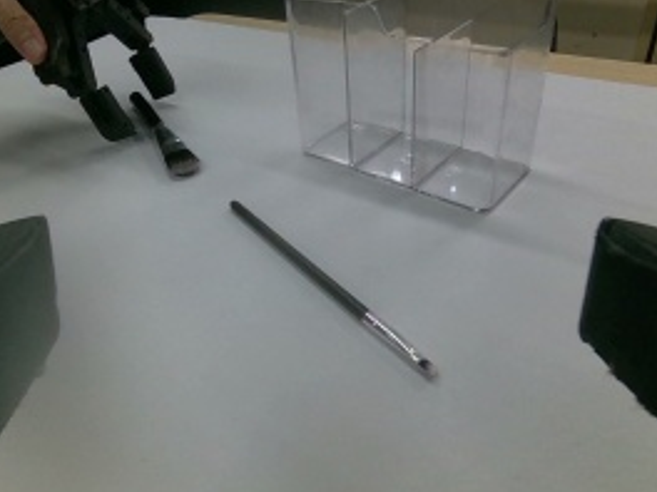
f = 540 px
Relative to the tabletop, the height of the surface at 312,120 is 0.026 meters.
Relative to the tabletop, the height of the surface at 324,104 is 0.040 meters.
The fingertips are 0.101 meters off the tabletop.
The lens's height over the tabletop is 0.169 meters.
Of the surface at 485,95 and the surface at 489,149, the surface at 489,149 is lower.
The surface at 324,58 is 0.067 meters above the tabletop.
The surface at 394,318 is 0.000 meters above the tabletop.
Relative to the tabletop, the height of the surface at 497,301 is 0.000 meters.
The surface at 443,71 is 0.073 meters above the tabletop.
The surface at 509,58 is 0.082 meters above the tabletop.
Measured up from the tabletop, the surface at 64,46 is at 0.076 meters.
